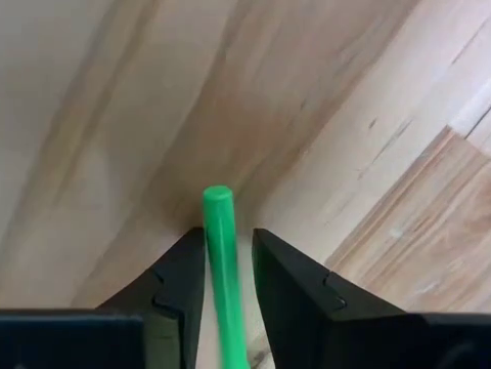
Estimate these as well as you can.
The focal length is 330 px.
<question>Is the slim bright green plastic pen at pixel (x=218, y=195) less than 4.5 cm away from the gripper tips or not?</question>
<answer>yes</answer>
